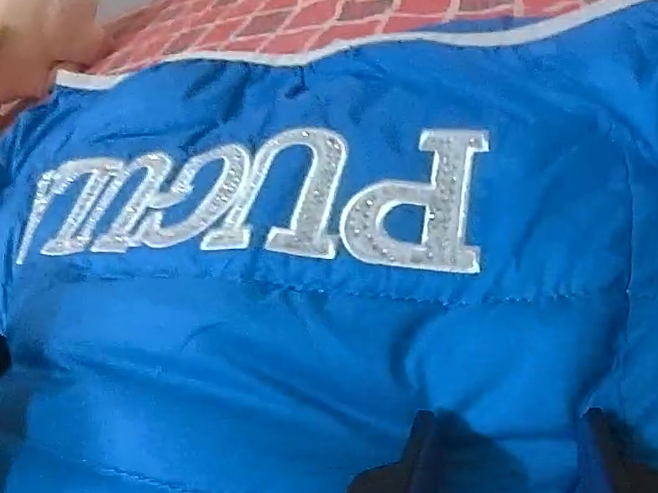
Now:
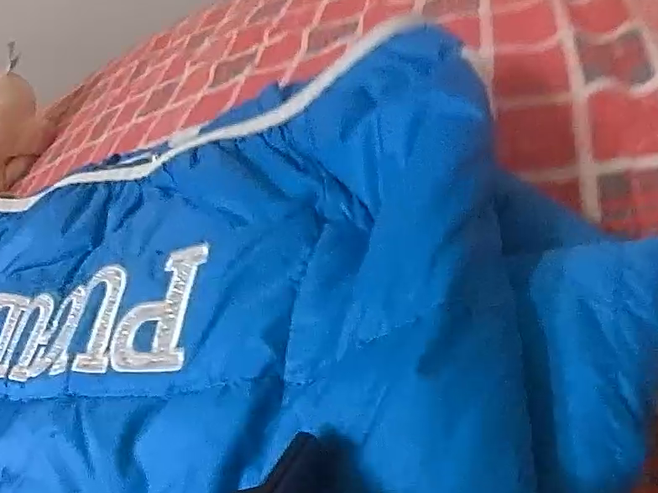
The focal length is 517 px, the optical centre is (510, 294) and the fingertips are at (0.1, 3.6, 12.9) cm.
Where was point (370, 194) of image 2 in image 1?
[657, 134]
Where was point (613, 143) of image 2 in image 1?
out of view
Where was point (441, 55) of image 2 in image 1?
out of view
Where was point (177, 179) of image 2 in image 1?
[383, 65]
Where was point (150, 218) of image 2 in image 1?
[355, 94]
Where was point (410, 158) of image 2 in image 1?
out of view
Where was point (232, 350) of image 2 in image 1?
[569, 255]
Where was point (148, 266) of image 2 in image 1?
[387, 138]
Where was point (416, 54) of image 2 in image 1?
out of view
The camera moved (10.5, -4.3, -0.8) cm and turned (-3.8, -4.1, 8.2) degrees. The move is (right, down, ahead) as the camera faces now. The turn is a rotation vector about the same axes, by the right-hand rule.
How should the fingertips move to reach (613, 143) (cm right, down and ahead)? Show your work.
Match in image 1: out of view, so can't triangulate
Depth ≈ 21.5 cm
Right of the camera ≈ 4.4 cm
Down from the camera ≈ -6.6 cm
From the fingertips = (right, down, depth) − fingertips = (4.4, -6.6, 21.5) − (0.1, 3.6, 12.9) = (4.3, -10.2, 8.6) cm
Between the fingers? no
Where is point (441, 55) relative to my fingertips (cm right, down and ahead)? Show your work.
Match in image 1: out of view, so can't triangulate
Depth ≈ 17.9 cm
Right of the camera ≈ -2.6 cm
Down from the camera ≈ -9.0 cm
From the fingertips = (right, down, depth) − fingertips = (-2.6, -9.0, 17.9) − (0.1, 3.6, 12.9) = (-2.7, -12.6, 5.0) cm
Between the fingers? no
